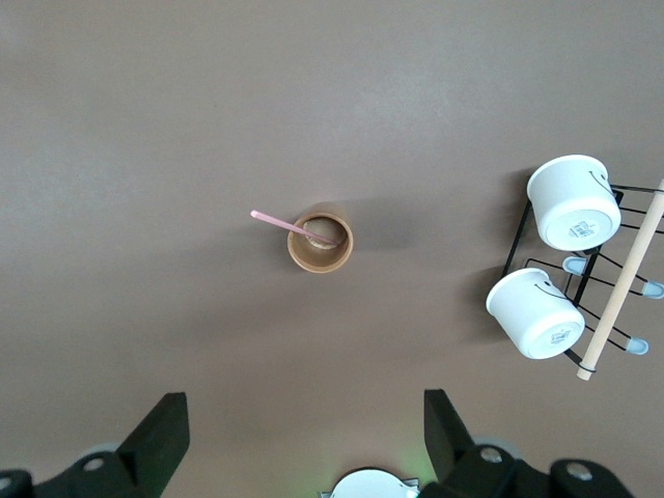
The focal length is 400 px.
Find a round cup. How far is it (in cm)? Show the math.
Pixel: (577, 213)
Edge pixels: (558, 157), (587, 248)
Span in pixels = √((587 − 558)² + (248 − 157)²) = 96 px
Real span ≈ 11.9 cm
Depth = focal length × real span ÷ span in pixels = 400 × 11.9 ÷ 96 = 49.6 cm
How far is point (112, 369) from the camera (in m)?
0.692
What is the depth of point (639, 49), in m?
0.552
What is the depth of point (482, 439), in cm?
70.2
